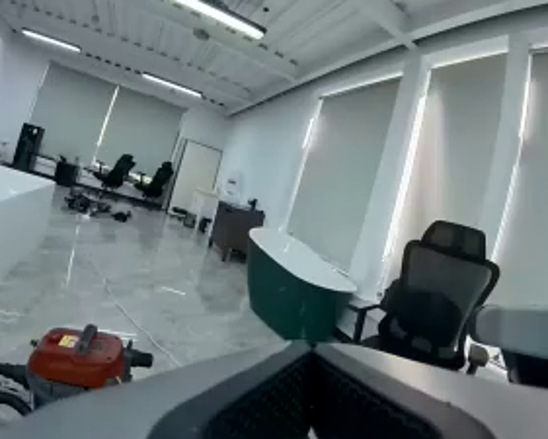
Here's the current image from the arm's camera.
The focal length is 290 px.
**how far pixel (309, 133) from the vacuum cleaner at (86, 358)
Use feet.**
12.0 feet

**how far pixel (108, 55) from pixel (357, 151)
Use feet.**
15.7 feet

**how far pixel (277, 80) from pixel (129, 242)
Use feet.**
11.0 feet

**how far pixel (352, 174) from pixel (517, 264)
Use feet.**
6.3 feet

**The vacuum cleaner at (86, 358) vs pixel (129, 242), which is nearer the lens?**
The vacuum cleaner at (86, 358)

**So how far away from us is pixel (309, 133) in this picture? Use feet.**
12.8 feet

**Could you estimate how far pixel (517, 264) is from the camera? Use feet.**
4.8 feet

